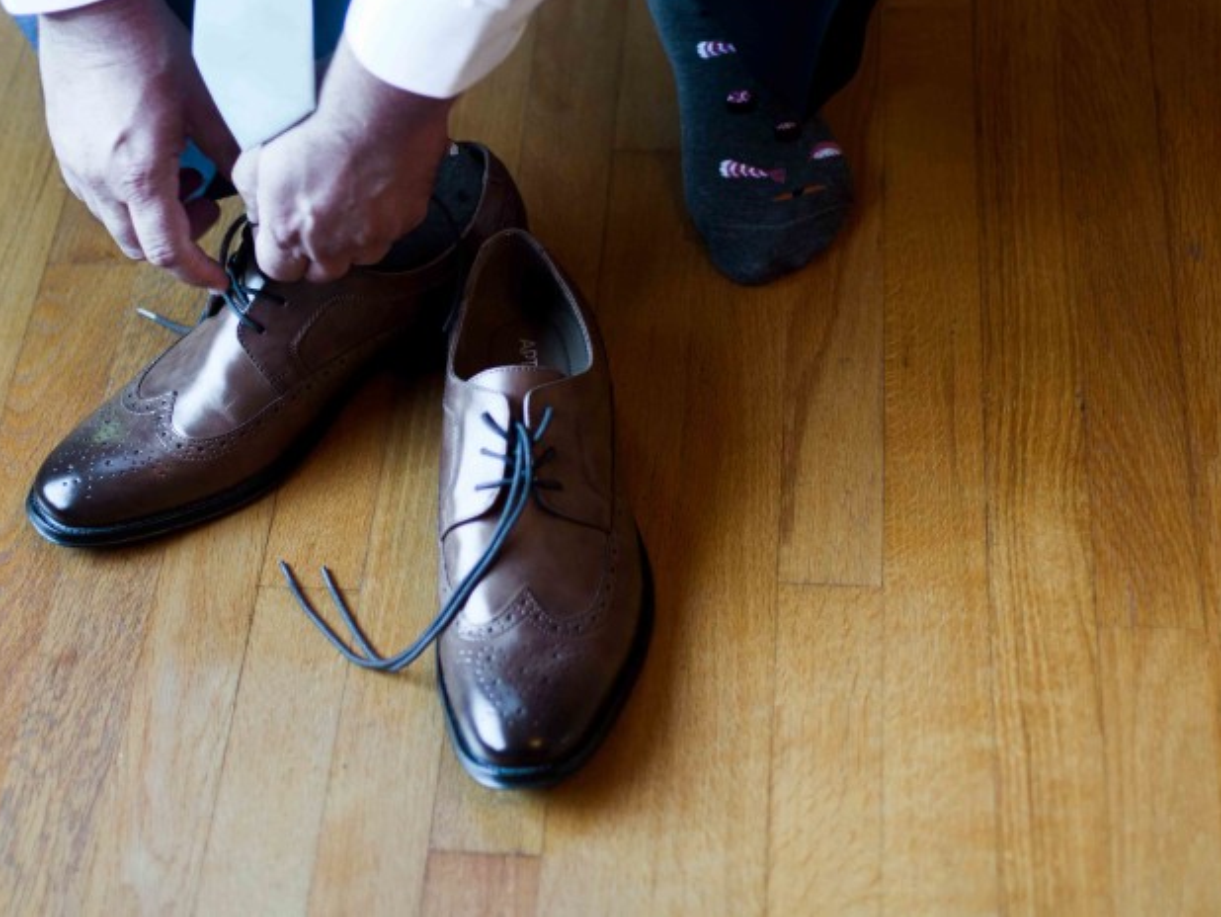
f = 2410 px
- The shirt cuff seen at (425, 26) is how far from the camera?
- 3.6 ft.
